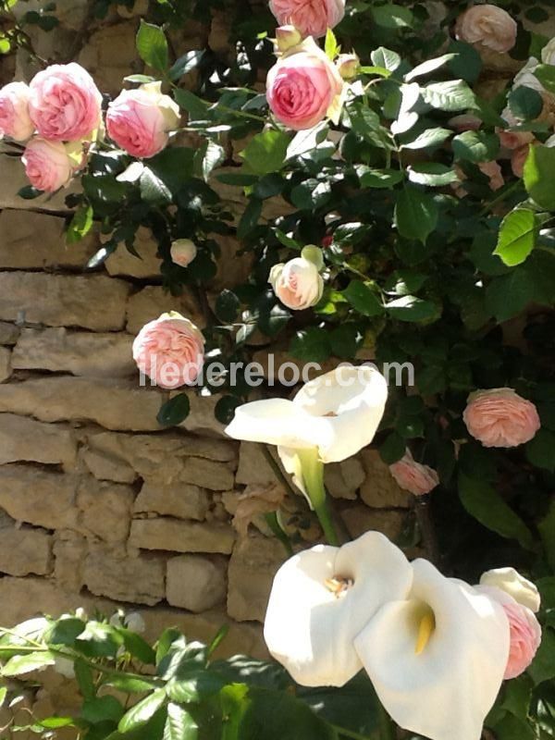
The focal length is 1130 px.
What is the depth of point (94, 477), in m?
1.79
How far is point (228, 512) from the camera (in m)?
1.74
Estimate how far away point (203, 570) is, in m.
1.73
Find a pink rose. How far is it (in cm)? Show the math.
Pixel: (302, 86)
Edge pixels: (290, 128), (314, 42)
Size in the image = sqrt((314 - 290)^2 + (128 - 42)^2) = 89 px
Physical size: about 9.7 cm
Depth = focal length * physical size / size in the image = 1130 * 9.7 / 89 = 123.2 cm
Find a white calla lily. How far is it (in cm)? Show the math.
Pixel: (330, 606)
Edge pixels: (284, 665), (386, 537)
Size in the image = sqrt((386 - 284)^2 + (665 - 537)^2) = 164 px
Physical size: about 15.2 cm
Depth = focal length * physical size / size in the image = 1130 * 15.2 / 164 = 104.7 cm
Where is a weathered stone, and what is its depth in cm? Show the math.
Pixel: (75, 352)
Edge pixels: (14, 349), (132, 357)
Size in the image = sqrt((132 - 14)^2 + (357 - 349)^2) = 118 px
Physical size: about 19.0 cm
Depth = focal length * physical size / size in the image = 1130 * 19.0 / 118 = 181.9 cm
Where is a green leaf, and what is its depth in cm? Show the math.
Pixel: (493, 511)
Edge pixels: (459, 480), (533, 547)
Size in the image = sqrt((533 - 459)^2 + (547 - 480)^2) = 100 px
Physical size: about 13.2 cm
Depth = focal length * physical size / size in the image = 1130 * 13.2 / 100 = 149.2 cm
